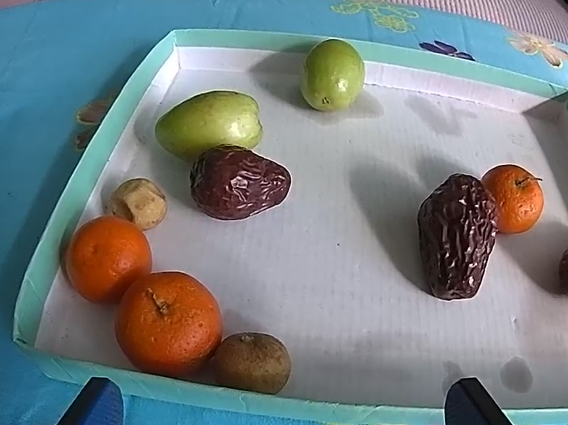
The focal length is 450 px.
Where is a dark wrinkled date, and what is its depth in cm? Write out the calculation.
Location: (236, 184)
Endpoints: (190, 182), (290, 182)
Apparent size = 290 - 190 = 100 px
Actual size ≈ 4.5 cm
Distance from the camera = focal length * actual size / apparent size = 450 * 4.5 / 100 = 20.2 cm
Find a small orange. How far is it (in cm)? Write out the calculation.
Location: (167, 325)
Endpoints: (130, 287), (204, 361)
Apparent size = sqrt((204 - 130)^2 + (361 - 287)^2) = 105 px
Actual size ≈ 3.7 cm
Distance from the camera = focal length * actual size / apparent size = 450 * 3.7 / 105 = 15.9 cm
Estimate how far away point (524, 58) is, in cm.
33.9
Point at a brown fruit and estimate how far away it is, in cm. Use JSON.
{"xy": [458, 216], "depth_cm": 18.1}
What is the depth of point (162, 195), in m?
0.20
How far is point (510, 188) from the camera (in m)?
0.20
